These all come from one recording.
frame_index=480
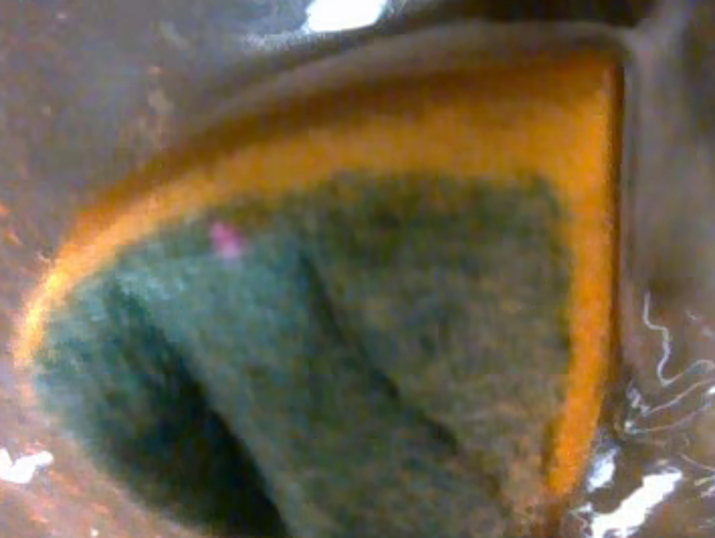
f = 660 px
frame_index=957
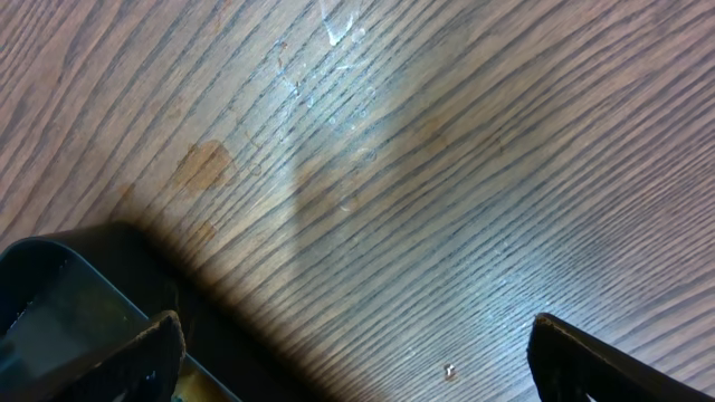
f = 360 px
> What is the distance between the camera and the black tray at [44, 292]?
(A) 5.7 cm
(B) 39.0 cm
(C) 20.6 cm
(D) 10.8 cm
C
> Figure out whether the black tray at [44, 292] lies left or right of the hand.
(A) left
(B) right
A
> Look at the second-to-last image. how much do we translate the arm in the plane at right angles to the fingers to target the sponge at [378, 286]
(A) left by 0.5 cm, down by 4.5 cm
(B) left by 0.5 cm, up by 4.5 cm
B
